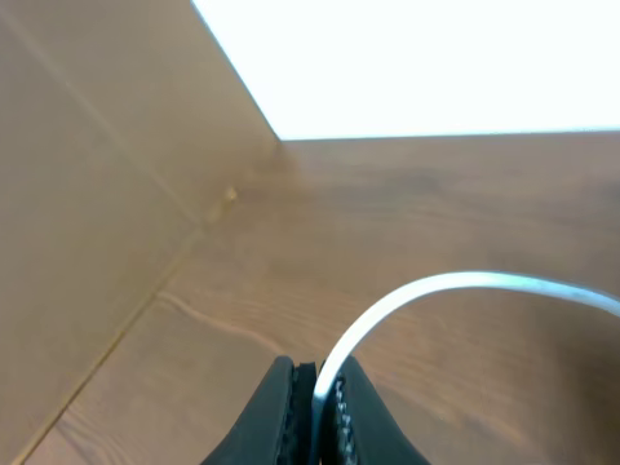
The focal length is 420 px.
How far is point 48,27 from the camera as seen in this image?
18.54 inches

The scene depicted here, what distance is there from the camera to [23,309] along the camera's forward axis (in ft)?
1.600

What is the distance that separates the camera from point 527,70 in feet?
1.438

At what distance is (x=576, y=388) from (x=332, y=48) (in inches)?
18.19

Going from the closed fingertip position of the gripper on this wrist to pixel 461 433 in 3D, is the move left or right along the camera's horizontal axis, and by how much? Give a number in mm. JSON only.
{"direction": "right", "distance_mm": 113}

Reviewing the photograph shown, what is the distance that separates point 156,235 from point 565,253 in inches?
19.84

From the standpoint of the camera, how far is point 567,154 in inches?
17.28

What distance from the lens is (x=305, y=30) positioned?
54.7 centimetres

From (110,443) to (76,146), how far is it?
34.5 centimetres

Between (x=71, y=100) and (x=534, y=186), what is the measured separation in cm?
53.2

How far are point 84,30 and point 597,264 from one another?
1.958 ft

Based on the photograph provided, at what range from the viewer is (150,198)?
589 millimetres

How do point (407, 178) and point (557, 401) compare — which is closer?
point (557, 401)

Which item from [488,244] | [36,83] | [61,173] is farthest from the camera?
[61,173]

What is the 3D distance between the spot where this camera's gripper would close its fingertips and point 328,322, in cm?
34.6

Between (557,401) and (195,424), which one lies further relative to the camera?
(195,424)

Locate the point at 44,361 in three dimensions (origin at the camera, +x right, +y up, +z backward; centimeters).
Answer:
(-32.2, -15.6, -51.1)

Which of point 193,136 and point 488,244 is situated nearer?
point 488,244

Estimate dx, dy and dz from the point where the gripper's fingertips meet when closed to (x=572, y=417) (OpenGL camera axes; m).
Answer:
(0.182, -0.095, -0.191)

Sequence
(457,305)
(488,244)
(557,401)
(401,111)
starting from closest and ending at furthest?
(557,401) < (457,305) < (488,244) < (401,111)

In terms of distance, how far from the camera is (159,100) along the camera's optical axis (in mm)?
581

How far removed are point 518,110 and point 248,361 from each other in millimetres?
414

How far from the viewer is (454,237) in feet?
1.430

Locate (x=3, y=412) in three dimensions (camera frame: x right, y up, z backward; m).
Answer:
(-0.354, -0.208, -0.484)

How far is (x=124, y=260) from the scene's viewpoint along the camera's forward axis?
57.3cm

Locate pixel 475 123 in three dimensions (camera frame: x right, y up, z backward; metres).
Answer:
(0.208, 0.136, -0.520)

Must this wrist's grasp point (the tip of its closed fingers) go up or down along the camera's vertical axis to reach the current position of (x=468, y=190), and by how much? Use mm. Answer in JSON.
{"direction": "up", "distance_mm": 81}
